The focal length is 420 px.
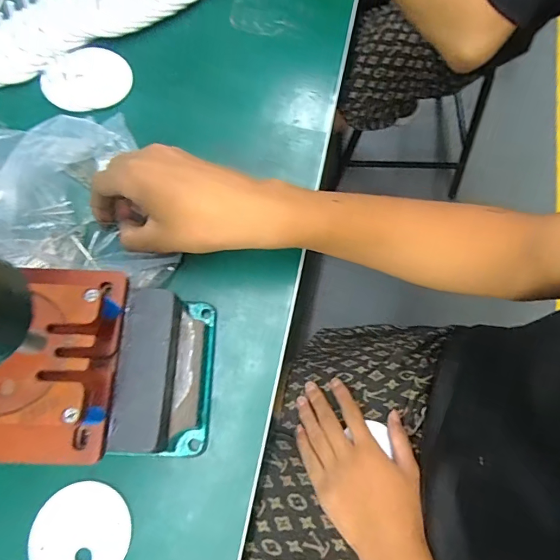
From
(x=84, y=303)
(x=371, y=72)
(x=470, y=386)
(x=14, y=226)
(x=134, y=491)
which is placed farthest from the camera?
(x=371, y=72)

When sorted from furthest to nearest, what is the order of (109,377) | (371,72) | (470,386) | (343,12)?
(371,72) → (343,12) → (470,386) → (109,377)

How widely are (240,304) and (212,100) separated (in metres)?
0.200

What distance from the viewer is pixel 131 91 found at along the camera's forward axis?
38.6cm

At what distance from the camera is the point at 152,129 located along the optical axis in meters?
0.380

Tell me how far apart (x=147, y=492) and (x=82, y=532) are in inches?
1.80

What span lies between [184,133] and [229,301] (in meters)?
0.166

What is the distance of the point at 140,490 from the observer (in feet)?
0.945

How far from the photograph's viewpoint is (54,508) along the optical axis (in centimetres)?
28.0

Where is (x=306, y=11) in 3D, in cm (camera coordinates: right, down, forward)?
(2.7, -27.4, 43.0)

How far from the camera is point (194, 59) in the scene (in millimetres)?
404

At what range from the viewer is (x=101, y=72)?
38.7cm

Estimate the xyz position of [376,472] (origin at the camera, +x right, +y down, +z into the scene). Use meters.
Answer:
(0.088, 0.175, 0.382)

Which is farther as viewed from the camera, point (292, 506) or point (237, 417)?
point (292, 506)

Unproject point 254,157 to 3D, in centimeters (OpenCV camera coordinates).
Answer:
(-2.3, -11.0, 37.7)

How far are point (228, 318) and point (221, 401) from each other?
6.2 cm

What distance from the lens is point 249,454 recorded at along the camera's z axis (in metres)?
0.301

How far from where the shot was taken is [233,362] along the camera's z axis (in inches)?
12.44

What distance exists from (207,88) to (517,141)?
1.324 meters

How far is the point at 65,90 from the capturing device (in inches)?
15.01

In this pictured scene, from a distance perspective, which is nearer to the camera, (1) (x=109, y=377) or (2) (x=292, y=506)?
(1) (x=109, y=377)

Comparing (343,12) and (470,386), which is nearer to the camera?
(470,386)

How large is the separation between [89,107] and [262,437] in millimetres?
321
